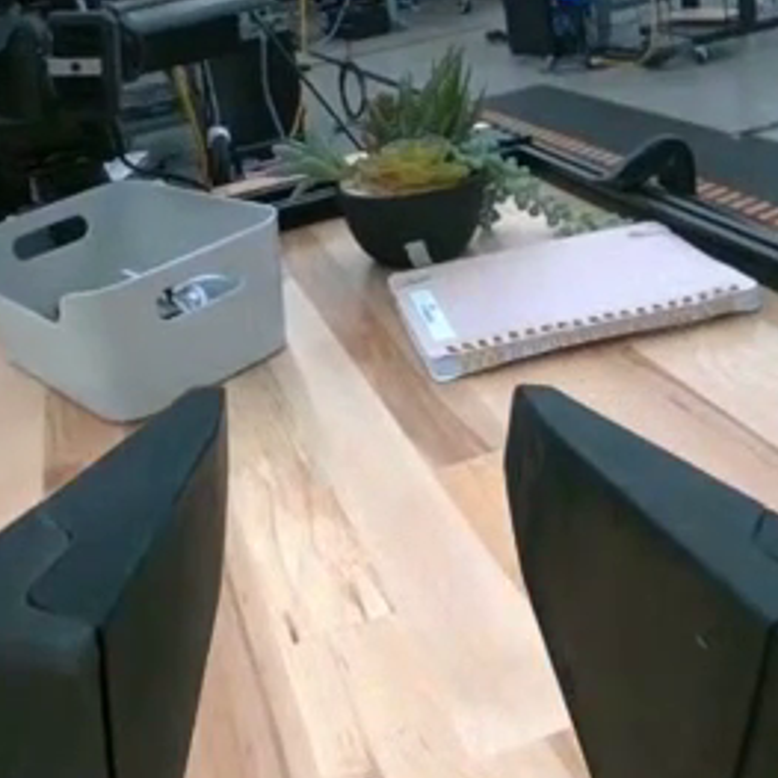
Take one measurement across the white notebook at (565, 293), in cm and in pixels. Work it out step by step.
Real size ~ 17.8 cm
Opposite edges: (409, 330), (711, 260)
Size in the image = sqrt((711 - 409)**2 + (330 - 260)**2) = 310 px
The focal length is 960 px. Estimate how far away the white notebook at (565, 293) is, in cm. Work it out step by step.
Distance from the camera = focal length * real size / size in the image = 960 * 17.8 / 310 = 55.1 cm
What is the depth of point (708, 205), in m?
0.633
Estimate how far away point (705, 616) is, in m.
0.066
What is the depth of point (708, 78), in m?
4.713
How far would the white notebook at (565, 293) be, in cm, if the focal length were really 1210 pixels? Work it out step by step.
Distance from the camera = focal length * real size / size in the image = 1210 * 17.8 / 310 = 69.5 cm
